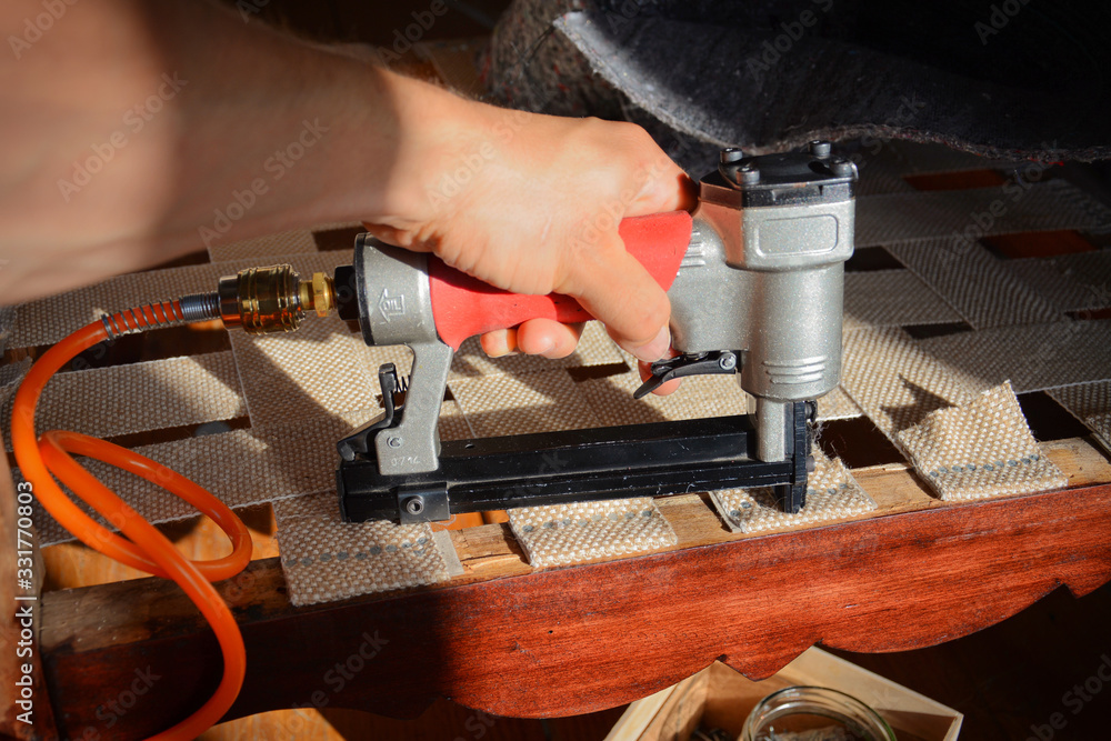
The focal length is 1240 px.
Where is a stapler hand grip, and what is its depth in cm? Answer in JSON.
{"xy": [512, 309], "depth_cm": 52.7}
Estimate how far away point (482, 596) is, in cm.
52.8
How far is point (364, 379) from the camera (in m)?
0.657
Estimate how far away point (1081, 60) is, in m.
0.753
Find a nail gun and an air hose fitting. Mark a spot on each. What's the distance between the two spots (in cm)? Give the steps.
Nail gun: pixel (717, 328), depth ~ 53.8 cm
Air hose fitting: pixel (271, 299), depth ~ 51.2 cm
Offset in the image plane ~ 18.7 cm
Depth offset = 53.8 - 51.2 = 2.6 cm
Straight-line distance = sqrt(offset in the image plane**2 + depth offset**2) = sqrt(18.7**2 + 2.6**2) = 18.9 cm
